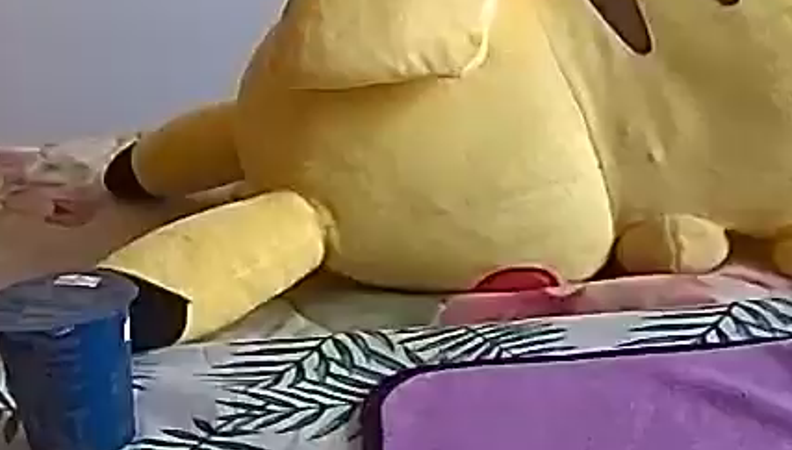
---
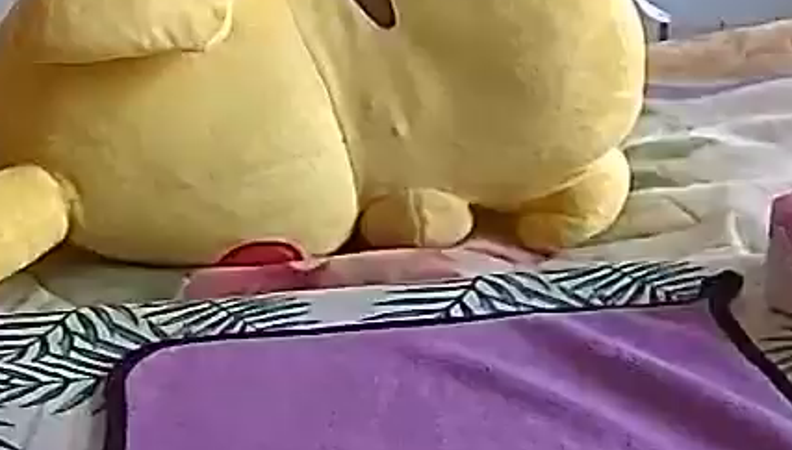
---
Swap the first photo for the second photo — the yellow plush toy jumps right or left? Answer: Left.
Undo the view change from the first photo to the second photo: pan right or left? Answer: Left.
